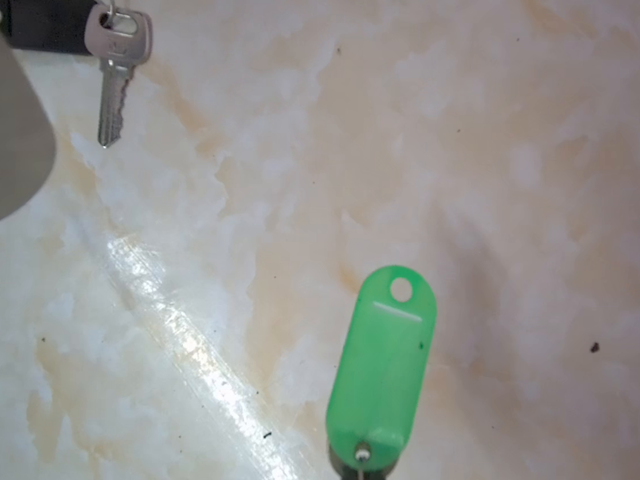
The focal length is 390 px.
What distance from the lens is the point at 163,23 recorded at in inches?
6.97

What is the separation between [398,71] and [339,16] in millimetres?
32

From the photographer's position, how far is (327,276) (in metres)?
0.162

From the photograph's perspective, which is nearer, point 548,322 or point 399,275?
point 399,275

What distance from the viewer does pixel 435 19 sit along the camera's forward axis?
0.535 feet

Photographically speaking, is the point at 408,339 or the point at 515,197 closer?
the point at 408,339

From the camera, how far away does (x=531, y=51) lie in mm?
157

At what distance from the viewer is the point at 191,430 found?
16.6cm

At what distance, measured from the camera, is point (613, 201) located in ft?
0.490

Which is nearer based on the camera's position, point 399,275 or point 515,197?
point 399,275

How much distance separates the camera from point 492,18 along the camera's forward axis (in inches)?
6.30

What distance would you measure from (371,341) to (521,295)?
0.092 meters

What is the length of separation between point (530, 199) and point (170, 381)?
168 mm

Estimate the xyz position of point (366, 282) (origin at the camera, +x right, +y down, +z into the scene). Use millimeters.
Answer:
(13, 11, 99)

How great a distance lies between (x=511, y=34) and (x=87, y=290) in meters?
0.205

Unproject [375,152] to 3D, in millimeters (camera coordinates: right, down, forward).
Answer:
(24, -33, 163)

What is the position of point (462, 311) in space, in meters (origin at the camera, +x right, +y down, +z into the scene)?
(0.060, 0.028, 0.154)

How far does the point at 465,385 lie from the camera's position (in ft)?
0.499

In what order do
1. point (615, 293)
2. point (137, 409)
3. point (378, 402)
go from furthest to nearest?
1. point (137, 409)
2. point (615, 293)
3. point (378, 402)

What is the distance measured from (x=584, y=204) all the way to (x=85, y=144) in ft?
0.691

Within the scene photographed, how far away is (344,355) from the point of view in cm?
9.4

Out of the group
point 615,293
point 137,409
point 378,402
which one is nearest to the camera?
point 378,402
